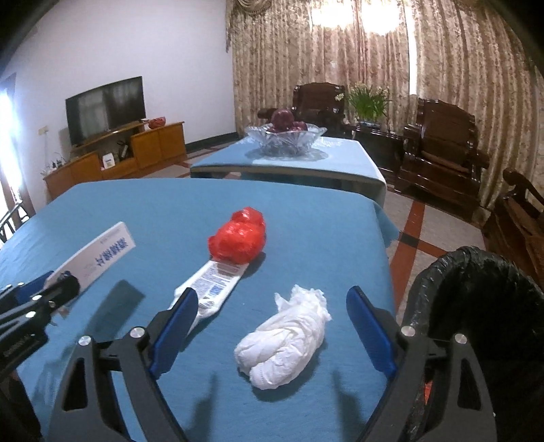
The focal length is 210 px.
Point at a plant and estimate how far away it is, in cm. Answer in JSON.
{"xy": [369, 102], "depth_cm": 156.2}
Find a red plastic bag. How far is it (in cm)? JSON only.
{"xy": [238, 240], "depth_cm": 21.6}
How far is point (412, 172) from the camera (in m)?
1.441
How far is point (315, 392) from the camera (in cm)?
11.9
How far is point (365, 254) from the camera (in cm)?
24.5
